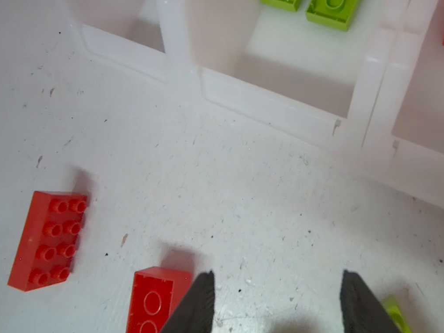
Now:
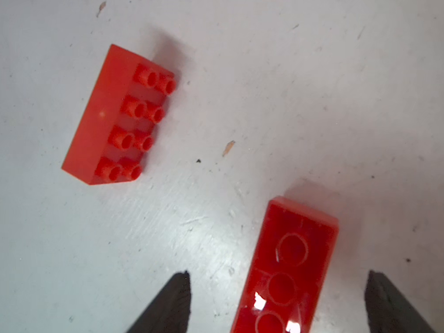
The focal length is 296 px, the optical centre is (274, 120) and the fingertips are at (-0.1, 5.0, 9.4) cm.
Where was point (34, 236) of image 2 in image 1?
out of view
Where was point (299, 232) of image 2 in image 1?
[155, 289]
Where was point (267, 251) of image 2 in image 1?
[138, 307]
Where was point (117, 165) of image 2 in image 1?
[45, 272]
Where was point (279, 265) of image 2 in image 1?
[146, 316]
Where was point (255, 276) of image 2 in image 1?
[132, 327]
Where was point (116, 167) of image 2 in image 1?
[44, 273]
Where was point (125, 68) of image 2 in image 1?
[43, 204]
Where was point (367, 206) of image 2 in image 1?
[211, 258]
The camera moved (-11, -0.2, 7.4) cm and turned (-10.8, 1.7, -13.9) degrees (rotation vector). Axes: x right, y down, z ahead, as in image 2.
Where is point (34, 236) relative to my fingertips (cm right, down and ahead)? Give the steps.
Same point in image 1: out of view, so can't triangulate
Depth by eye ≈ 18.2 cm
Right of the camera ≈ -14.7 cm
Down from the camera ≈ 6.7 cm
Offset = (right, down, depth) - fingertips = (-14.7, 6.7, 18.2) - (-0.1, 5.0, 9.4) = (-14.6, 1.7, 8.8) cm
If I closed now, would that point be between the fingertips? no
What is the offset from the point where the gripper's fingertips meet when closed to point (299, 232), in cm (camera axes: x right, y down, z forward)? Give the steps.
Same point in image 1: (155, 289)
Lens distortion: small
Without the rotation = (155, 289) rotated by (10.8, -1.7, 13.9) degrees = (125, 192)
Shift in x = 125 - 299 = -174 px
Pixels from centre = 125 - 274 = -149 px
Depth = (focal length × move right - pixels from centre × move ahead) / shift = (296 × (-11) - (-149) × 7.4) / (-174) = (-3256 - (-1102.6)) / (-174) = -2153.4 / (-174) = 12.4 cm
Right of the camera ≈ 1.0 cm
Down from the camera ≈ 4.4 cm
Offset = (right, down, depth) - fingertips = (1.0, 4.4, 12.4) - (-0.1, 5.0, 9.4) = (1.1, -0.6, 3.0) cm
If I closed now, would that point be between the fingertips? no
